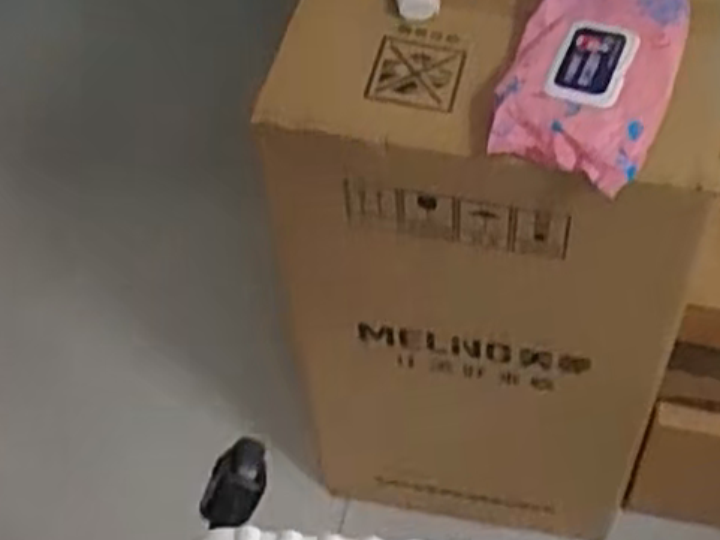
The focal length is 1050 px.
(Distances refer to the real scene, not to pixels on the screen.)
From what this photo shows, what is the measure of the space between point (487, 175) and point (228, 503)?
1.565 ft

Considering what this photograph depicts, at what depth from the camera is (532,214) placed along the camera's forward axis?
0.890m

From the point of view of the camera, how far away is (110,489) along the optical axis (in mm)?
1585

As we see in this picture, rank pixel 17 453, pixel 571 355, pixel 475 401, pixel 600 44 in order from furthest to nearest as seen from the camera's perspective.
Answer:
1. pixel 17 453
2. pixel 475 401
3. pixel 571 355
4. pixel 600 44

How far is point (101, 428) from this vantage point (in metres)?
1.610

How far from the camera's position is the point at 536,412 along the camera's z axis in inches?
50.74

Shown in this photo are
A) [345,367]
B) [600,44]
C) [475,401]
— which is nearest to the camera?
[600,44]

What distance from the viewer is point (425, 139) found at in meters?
0.861

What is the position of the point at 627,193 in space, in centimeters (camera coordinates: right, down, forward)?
(21.6, -6.1, 83.2)

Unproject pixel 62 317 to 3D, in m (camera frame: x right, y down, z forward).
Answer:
(-0.444, 0.069, 1.678)

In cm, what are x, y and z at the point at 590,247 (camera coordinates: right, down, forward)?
(20.5, -1.9, 92.2)

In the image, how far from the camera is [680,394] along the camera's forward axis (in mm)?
1215

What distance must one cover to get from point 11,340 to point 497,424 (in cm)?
78.0

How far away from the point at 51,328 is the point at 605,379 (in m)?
0.888

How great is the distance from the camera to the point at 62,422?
1.645 m

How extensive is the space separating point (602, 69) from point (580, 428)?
0.602m

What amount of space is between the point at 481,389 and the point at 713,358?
0.969ft

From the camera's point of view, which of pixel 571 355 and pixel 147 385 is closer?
pixel 571 355

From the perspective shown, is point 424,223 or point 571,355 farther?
point 571,355

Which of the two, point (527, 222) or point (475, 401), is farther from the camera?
point (475, 401)

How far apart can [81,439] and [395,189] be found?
34.52 inches

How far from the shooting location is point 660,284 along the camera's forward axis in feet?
3.215

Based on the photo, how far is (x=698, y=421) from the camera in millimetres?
1246
